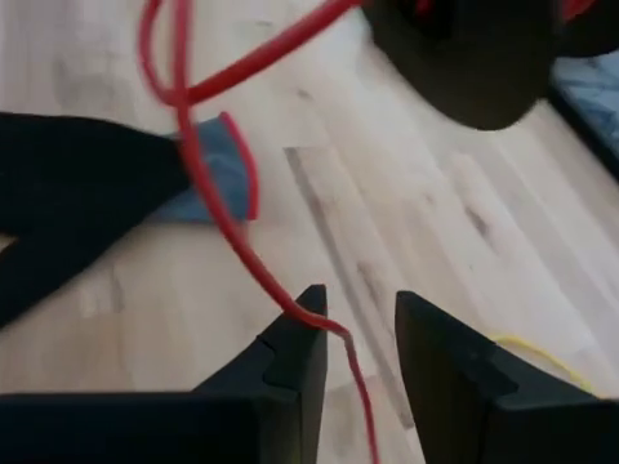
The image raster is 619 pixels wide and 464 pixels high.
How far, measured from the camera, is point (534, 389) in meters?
0.058

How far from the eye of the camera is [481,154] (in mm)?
374

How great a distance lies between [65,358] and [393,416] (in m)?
0.158

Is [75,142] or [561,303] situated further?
[561,303]

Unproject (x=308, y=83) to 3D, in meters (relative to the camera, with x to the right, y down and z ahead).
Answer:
(0.000, -0.126, 0.353)

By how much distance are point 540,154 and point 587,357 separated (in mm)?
216

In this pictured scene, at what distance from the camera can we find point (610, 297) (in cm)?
31.9

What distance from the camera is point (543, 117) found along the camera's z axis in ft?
1.497

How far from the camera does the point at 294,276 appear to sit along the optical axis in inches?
9.53

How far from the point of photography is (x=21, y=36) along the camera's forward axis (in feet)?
0.927

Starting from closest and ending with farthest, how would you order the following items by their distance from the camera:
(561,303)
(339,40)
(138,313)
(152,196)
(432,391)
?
(432,391)
(138,313)
(152,196)
(561,303)
(339,40)

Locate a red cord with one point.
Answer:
(232, 232)

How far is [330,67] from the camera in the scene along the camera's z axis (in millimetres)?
376

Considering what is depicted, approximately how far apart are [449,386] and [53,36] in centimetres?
33.9

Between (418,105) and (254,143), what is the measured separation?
17.9cm

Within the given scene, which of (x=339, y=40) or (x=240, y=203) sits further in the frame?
(x=339, y=40)

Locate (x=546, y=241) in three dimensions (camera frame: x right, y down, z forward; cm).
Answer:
(19.4, 0.8, 33.2)

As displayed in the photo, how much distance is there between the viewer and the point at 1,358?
177 mm
